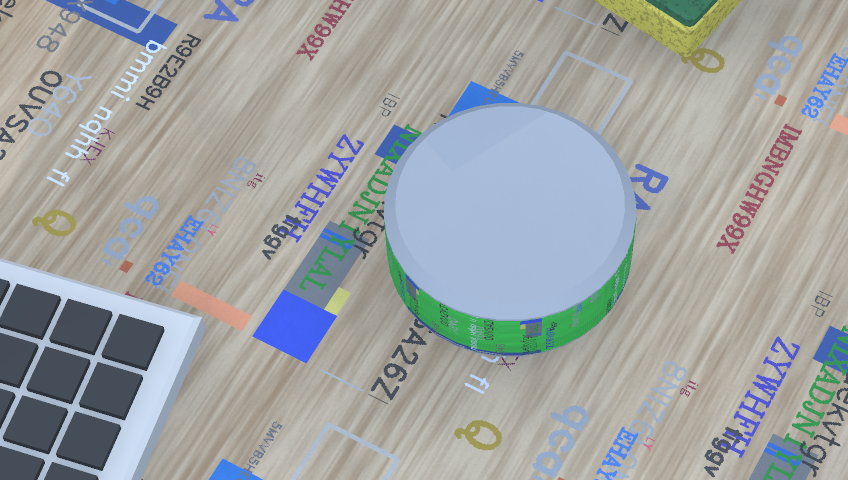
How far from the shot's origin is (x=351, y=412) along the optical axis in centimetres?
71.8

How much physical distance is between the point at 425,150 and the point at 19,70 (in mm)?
166

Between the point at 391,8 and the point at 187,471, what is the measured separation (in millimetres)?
199

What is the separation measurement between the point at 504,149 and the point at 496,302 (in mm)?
59

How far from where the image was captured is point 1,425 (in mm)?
704

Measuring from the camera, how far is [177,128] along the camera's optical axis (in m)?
0.777

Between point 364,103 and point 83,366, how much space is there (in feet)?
0.482

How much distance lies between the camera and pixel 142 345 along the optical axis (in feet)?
2.342

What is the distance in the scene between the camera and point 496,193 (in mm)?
718

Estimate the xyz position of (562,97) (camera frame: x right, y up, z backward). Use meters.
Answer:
(0.050, 0.052, -0.778)

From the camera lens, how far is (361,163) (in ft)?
2.516

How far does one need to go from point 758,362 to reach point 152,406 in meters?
0.204

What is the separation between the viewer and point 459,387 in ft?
2.367

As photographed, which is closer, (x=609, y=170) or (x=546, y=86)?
(x=609, y=170)

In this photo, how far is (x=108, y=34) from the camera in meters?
0.798

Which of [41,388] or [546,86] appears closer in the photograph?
[41,388]

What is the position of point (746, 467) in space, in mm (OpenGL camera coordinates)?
(106, -75, -704)

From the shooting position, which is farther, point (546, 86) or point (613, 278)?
point (546, 86)

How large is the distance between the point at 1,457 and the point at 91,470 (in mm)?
30

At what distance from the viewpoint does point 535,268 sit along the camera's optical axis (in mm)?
703

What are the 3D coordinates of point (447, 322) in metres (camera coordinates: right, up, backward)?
(0.008, -0.028, -0.713)
